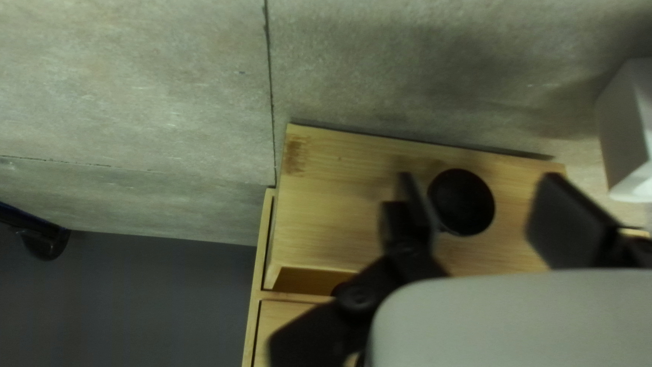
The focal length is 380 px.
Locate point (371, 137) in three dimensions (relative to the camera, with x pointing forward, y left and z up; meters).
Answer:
(0.195, -0.023, 0.023)

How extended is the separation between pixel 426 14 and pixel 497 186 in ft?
0.36

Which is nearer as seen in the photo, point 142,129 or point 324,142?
point 324,142

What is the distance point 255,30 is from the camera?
5.35 inches

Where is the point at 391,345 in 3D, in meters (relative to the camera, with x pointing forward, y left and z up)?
(0.071, -0.012, -0.030)

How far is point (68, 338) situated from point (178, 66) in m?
0.57

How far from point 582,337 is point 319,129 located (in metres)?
0.14

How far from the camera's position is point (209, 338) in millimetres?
564

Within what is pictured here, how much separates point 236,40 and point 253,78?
24 millimetres

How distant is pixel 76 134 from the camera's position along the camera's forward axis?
23.6 centimetres

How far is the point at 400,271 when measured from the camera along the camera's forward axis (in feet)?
0.35

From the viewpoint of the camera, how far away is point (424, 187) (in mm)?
190

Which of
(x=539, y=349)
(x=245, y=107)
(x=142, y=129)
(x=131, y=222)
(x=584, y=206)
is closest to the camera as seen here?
(x=539, y=349)

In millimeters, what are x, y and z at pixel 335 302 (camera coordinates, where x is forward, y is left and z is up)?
(104, -3, -32)

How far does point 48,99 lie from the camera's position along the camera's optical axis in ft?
0.65

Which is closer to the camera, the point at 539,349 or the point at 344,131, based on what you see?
the point at 539,349

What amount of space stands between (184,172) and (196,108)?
0.11 m

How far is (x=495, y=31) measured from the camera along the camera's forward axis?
0.425ft

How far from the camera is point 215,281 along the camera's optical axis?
582 millimetres

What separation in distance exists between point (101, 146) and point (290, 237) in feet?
0.53

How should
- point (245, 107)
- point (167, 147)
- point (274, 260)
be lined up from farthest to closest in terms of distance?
point (167, 147)
point (245, 107)
point (274, 260)

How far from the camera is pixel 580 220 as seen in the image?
5.02 inches

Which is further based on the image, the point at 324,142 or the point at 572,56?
the point at 324,142
